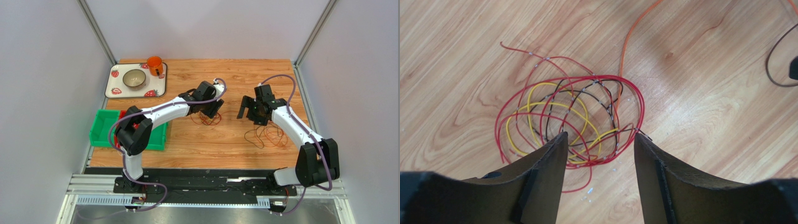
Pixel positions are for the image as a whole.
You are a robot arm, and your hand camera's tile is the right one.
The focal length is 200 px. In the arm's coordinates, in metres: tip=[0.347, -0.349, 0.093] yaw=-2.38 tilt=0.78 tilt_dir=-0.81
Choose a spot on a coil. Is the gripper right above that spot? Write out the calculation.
Coil: at (600, 137)
Where the gripper would land: (600, 124)
Error right in the picture ≈ -0.001 m
Error up in the picture ≈ -0.016 m
Picture right, in the arm's axes = (cos(yaw), sin(yaw)) = (cos(-2.38), sin(-2.38)) = (-0.724, -0.690)
Picture up, in the arm's axes = (-sin(yaw), cos(yaw)) = (0.690, -0.724)
Move = error right × picture right + error up × picture up = -0.001 × (-0.724, -0.690) + (-0.016) × (0.690, -0.724) = (-0.010, 0.012) m
Target = tip + move = (0.347, -0.349) + (-0.010, 0.012) = (0.337, -0.337) m
Length of the move = √((-0.010)² + 0.012²) = 0.016 m
Lined up (within 0.02 m)? 0.016 < 0.02, so yes
